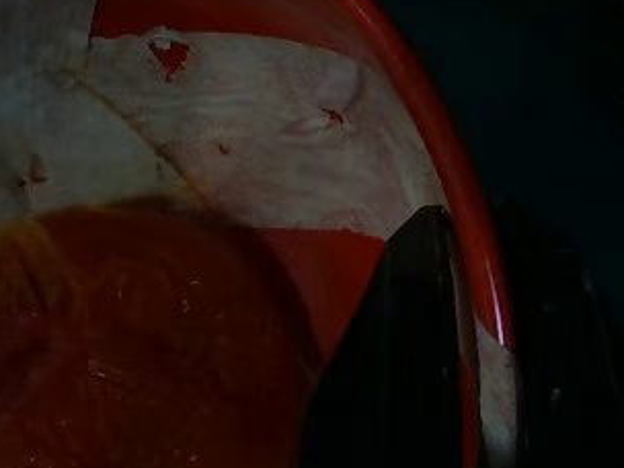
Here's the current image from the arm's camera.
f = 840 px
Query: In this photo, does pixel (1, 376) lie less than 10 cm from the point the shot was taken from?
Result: No.
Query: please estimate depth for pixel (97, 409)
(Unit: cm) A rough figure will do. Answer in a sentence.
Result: The range from the camera to pixel (97, 409) is 16 cm.
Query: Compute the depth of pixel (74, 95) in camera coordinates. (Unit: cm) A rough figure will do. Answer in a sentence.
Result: Looking through the camera, pixel (74, 95) is about 15 cm away.
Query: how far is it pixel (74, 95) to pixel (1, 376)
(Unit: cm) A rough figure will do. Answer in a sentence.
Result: Between pixel (74, 95) and pixel (1, 376), the distance is 5 cm.
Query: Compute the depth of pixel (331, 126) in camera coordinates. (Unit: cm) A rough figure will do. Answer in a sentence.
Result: The distance between the lens and pixel (331, 126) is 14 cm.
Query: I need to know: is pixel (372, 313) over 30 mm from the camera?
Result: Yes.
